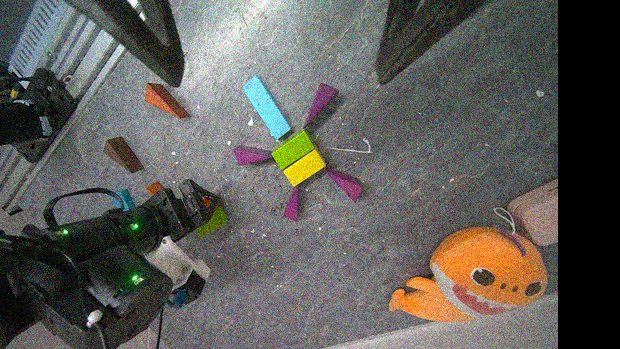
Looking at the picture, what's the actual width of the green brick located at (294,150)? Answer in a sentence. I'd put it at 31 millimeters.
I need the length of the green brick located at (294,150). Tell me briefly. Roughly 61 millimeters at its longest.
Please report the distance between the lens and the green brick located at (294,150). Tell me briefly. Looks like 287 millimeters.
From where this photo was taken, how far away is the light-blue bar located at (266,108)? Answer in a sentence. I'd estimate 286 millimeters.
